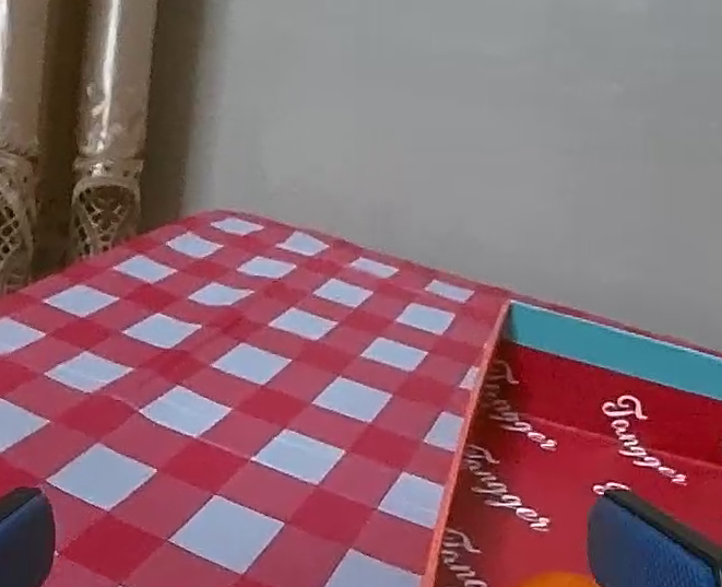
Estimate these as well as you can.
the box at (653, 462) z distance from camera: 370 mm.
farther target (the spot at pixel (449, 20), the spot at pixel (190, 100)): The spot at pixel (190, 100).
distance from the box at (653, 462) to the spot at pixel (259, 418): 188 mm.
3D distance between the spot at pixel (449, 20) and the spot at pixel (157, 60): 257 mm.
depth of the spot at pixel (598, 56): 547 mm.
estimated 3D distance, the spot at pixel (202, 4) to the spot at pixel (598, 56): 321 mm.
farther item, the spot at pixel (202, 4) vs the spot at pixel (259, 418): The spot at pixel (202, 4).
